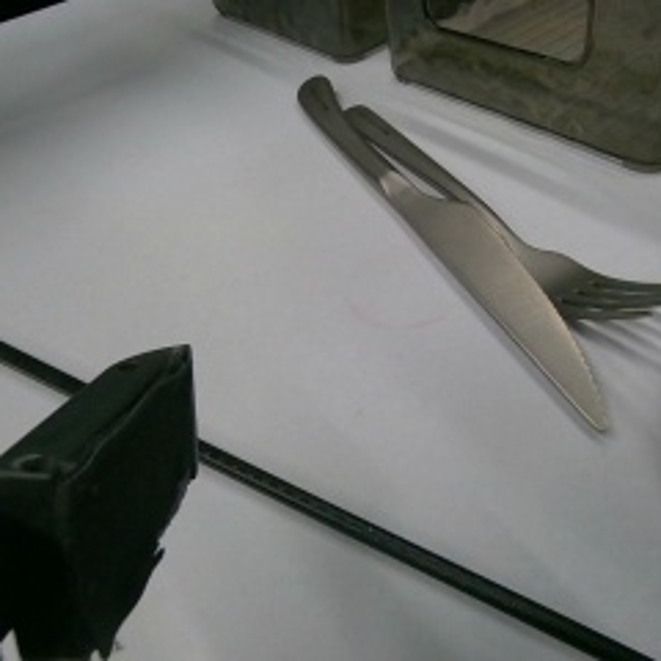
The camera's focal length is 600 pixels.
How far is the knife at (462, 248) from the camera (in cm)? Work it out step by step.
Real size ≈ 2.1 cm
Edges: (444, 265), (489, 225)
Apparent size = √((489 - 444)² + (265 - 225)²) = 60 px
Distance from the camera = focal length · real size / apparent size = 600 · 2.1 / 60 = 21.0 cm
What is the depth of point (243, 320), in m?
0.20
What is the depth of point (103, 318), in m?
0.21
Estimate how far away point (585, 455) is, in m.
0.15
